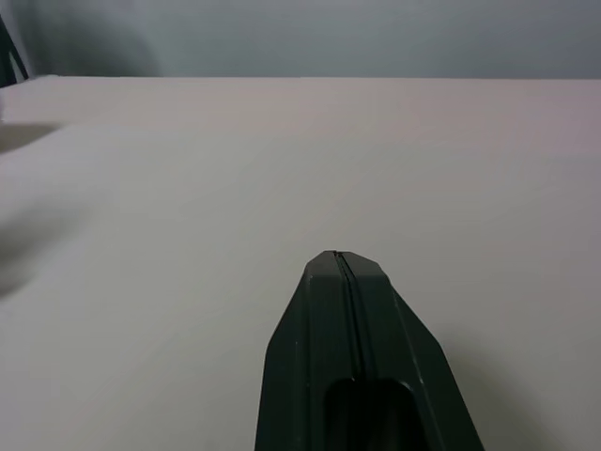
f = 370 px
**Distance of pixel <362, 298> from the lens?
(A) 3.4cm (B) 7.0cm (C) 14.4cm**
B

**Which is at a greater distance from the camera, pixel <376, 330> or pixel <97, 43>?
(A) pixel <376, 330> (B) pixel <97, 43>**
B

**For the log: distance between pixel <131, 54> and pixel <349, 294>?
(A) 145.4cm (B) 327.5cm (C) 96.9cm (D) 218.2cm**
C

